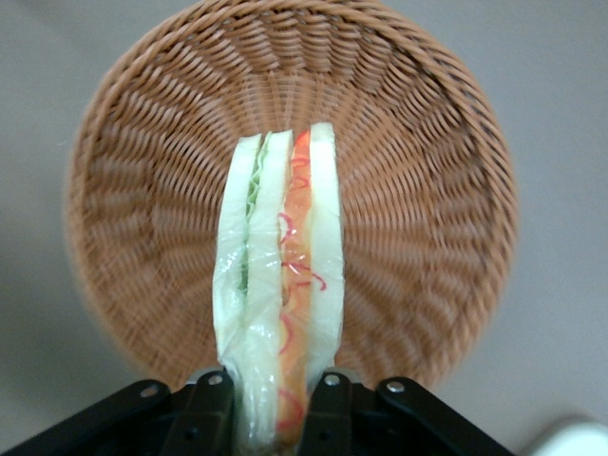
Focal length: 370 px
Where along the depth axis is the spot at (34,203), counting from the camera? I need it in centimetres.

30.0 centimetres

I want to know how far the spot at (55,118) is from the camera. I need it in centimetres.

28.6 centimetres

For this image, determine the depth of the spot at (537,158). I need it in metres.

0.275 metres

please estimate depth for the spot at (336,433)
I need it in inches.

3.4 inches

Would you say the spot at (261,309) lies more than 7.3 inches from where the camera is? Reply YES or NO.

NO

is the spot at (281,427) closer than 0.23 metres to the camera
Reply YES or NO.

YES

